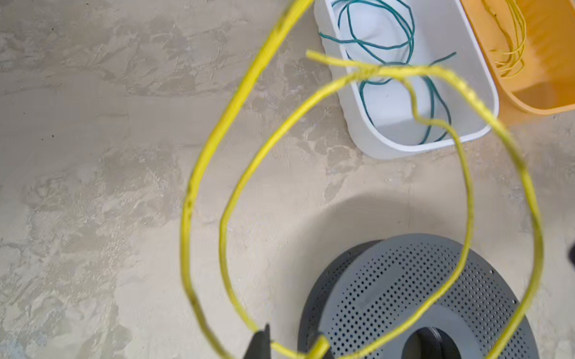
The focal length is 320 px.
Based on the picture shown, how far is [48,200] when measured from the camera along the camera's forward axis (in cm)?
31.0

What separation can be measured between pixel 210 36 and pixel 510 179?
40.6 centimetres

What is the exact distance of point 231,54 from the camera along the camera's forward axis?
37.8 centimetres

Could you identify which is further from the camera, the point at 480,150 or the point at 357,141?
the point at 480,150

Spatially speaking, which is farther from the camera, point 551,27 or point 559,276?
point 551,27

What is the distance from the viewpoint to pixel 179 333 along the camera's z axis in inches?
11.84

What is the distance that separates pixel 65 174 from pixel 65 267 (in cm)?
8.4

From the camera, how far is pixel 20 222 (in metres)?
0.301

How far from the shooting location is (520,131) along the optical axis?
16.56 inches

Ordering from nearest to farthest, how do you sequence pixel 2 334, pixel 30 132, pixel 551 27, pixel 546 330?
pixel 2 334 → pixel 30 132 → pixel 546 330 → pixel 551 27

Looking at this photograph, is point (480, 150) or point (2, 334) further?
point (480, 150)

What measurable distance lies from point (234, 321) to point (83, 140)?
22.7 centimetres

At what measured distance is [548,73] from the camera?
439mm

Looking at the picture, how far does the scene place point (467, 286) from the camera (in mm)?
284

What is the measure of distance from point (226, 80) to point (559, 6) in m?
0.443

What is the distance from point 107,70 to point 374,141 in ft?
0.969

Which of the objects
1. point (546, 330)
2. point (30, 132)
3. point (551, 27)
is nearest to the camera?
point (30, 132)

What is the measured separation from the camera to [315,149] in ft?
1.199

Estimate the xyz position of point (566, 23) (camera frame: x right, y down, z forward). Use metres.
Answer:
(0.365, -0.192, 0.409)

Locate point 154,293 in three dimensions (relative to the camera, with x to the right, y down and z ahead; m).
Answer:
(-0.125, 0.099, 0.305)

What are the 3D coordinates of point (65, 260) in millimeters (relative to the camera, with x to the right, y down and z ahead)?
(-204, 69, 299)

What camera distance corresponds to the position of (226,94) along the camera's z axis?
14.34 inches

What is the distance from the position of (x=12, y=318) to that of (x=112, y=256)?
89 mm
